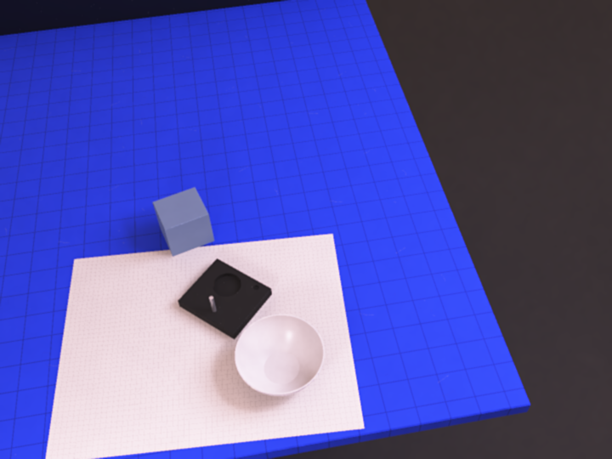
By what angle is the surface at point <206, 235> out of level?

90 deg

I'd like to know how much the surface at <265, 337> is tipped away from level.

46 deg

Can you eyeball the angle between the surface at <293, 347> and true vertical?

52 deg

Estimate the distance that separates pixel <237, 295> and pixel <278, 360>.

5.4 in

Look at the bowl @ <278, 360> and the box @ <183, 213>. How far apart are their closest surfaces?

8.7 in

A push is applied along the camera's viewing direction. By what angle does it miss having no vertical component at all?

51 deg

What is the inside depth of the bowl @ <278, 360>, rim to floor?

1.9 in

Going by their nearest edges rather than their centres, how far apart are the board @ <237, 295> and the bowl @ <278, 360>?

1.4 in

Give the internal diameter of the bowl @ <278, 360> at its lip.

5.3 in

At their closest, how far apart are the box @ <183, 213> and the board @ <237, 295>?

2.0 in

